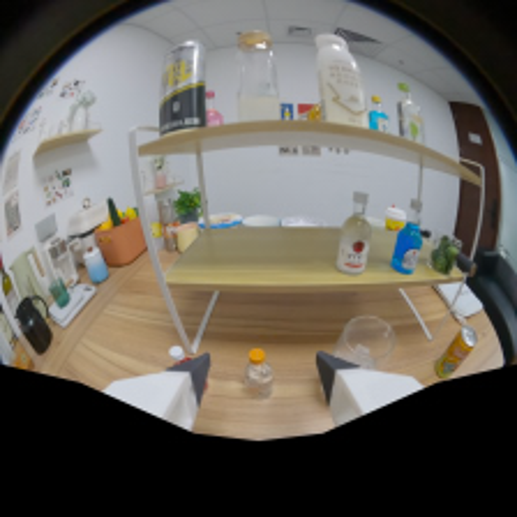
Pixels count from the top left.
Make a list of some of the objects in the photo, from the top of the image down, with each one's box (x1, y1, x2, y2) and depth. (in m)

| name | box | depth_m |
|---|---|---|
| blue bottle | [369, 95, 388, 132] | 0.211 |
| two-tier wooden shelf | [129, 120, 482, 353] | 0.290 |
| green potted plant | [173, 187, 201, 224] | 1.323 |
| clear liquor bottle | [337, 192, 372, 275] | 0.208 |
| blue bottle | [390, 198, 422, 275] | 0.201 |
| orange basket | [95, 217, 145, 265] | 0.572 |
| blue bottle | [83, 247, 108, 284] | 0.504 |
| small bottle with orange cap | [245, 349, 272, 399] | 0.211 |

